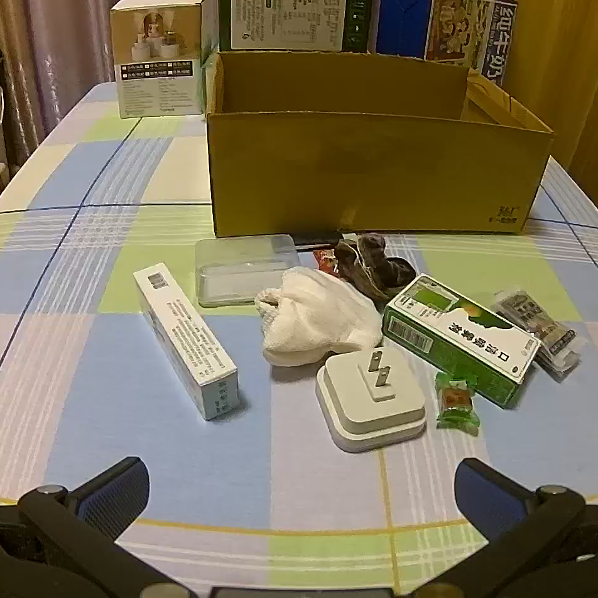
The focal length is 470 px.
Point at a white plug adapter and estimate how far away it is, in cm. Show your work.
Pixel: (371, 399)
Edges: (322, 411), (419, 385)
Span in pixels = √((419 − 322)² + (411 − 385)²) = 100 px
Physical span ≈ 6.5 cm
Distance = focal length × physical span ÷ span in pixels = 470 × 6.5 ÷ 100 = 30.6 cm
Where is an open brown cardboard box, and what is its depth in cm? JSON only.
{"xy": [366, 169], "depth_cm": 39.5}
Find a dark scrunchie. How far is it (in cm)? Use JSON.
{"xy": [371, 262], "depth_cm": 35.6}
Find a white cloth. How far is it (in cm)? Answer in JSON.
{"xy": [315, 320], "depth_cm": 31.3}
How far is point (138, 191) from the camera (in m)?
0.489
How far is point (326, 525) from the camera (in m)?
0.260
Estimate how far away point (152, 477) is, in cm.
27.2
